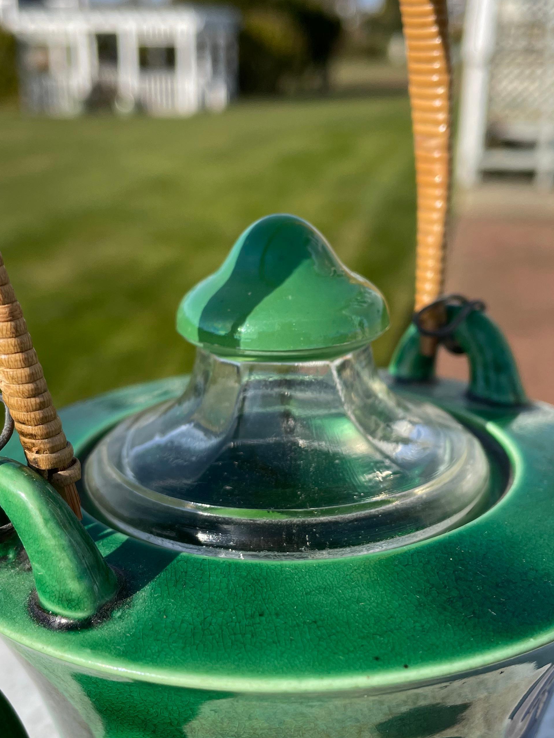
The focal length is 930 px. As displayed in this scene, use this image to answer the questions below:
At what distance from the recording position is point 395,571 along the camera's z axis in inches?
28.2

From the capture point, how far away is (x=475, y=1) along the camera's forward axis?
7784mm

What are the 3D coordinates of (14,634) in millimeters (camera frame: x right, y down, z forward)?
(-193, 195, 666)

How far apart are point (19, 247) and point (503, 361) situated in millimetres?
5450

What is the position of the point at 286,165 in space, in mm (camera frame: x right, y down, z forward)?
(92, -1996, 9209)

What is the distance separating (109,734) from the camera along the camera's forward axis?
75 cm

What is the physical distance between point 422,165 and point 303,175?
7618 millimetres

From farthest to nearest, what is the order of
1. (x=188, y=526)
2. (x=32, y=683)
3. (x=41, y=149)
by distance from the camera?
(x=41, y=149), (x=32, y=683), (x=188, y=526)

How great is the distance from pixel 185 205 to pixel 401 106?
8920mm

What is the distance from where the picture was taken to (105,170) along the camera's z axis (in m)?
9.29

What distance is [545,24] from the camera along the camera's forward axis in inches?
341

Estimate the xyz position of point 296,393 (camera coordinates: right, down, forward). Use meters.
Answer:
(0.02, 0.02, 0.84)

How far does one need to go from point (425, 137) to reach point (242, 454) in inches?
19.0

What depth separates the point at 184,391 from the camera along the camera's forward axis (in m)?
0.95

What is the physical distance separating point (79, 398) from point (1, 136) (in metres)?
9.38

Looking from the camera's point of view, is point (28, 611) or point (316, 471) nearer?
point (28, 611)

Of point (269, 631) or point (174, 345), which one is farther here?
point (174, 345)

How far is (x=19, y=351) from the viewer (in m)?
0.68

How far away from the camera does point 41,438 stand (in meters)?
0.70

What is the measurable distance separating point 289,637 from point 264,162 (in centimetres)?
913

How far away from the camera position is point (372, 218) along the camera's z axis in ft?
21.5

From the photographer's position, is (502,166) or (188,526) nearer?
(188,526)

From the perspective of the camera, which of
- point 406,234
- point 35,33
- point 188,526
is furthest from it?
point 35,33
